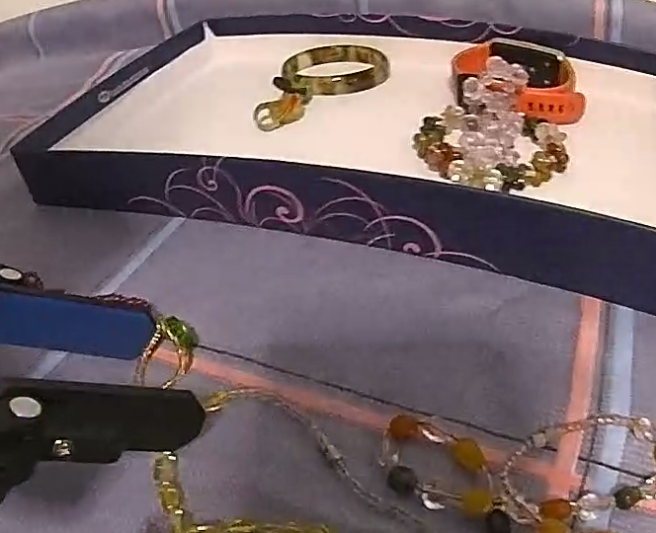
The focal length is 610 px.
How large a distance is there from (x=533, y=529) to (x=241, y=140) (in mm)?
227

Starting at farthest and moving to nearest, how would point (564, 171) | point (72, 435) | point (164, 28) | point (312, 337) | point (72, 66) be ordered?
point (164, 28) > point (72, 66) > point (564, 171) > point (312, 337) > point (72, 435)

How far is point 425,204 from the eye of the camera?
197 mm

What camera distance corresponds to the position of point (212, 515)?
0.138 m

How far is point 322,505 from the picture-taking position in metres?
0.139

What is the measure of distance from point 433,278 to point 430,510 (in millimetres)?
86

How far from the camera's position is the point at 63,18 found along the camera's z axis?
523 millimetres

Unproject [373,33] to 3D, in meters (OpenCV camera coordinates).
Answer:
(0.033, -0.146, 0.358)

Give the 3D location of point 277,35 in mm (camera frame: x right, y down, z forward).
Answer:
(-27, -155, 382)

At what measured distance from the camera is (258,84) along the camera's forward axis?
1.153 ft

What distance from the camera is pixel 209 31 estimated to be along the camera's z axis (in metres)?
0.396

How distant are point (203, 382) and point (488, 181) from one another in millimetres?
138

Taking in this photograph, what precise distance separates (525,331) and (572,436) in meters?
0.040

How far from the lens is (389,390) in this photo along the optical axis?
0.545 ft

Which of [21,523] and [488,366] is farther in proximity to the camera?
[488,366]

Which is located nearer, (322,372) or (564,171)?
(322,372)

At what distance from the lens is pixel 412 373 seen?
0.557 ft
